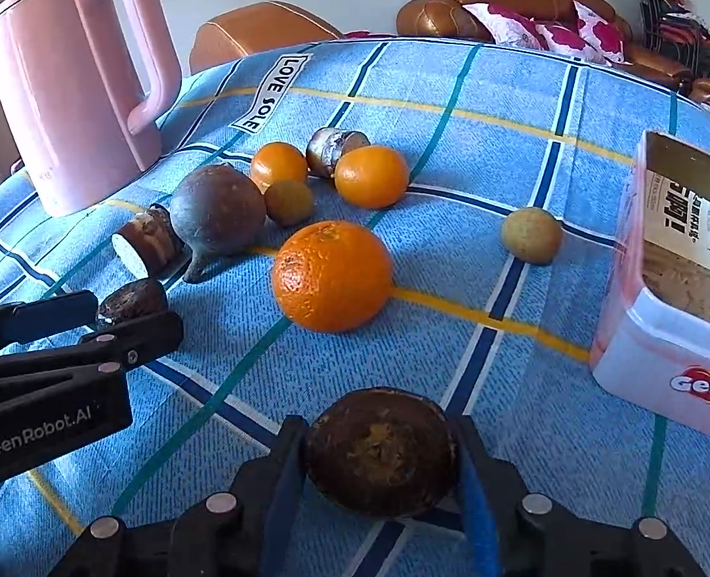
Range to the small tan fruit @ (531, 235) (mm)? Number only. 166
Pixel (104, 564): more than 30 millimeters from the lens or not? True or false? true
Find the distance between pixel (506, 142) and the camera. Give it in mm. Number only. 240
